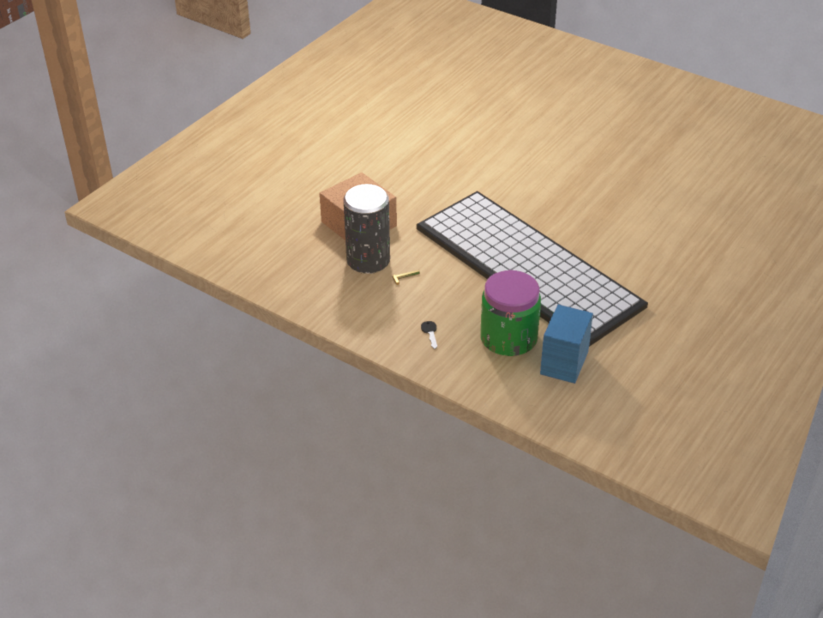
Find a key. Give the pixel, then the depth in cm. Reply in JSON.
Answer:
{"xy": [430, 331], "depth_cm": 174.2}

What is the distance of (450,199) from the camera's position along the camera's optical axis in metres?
1.975

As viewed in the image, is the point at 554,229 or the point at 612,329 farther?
the point at 554,229

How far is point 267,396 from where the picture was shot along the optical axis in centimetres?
276.8

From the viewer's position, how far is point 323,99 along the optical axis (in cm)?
219.7

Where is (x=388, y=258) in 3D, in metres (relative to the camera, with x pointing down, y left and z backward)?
(-0.075, 0.034, -1.844)

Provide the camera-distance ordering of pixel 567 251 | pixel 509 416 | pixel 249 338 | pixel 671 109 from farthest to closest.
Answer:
pixel 249 338
pixel 671 109
pixel 567 251
pixel 509 416

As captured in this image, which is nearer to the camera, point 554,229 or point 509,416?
point 509,416

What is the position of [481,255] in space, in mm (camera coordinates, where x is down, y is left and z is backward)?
(-80, -105, -1844)

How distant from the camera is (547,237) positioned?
1880 millimetres

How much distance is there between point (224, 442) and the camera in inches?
104.97

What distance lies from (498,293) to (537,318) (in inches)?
2.70

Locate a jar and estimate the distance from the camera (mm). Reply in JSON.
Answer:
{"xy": [510, 313], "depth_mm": 1653}

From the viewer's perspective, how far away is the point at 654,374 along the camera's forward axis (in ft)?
5.512

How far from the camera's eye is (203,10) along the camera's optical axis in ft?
13.011

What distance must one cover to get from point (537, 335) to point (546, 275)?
12.7 centimetres

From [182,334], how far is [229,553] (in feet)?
2.166

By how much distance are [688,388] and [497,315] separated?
276mm

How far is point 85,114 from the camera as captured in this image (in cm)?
299.4
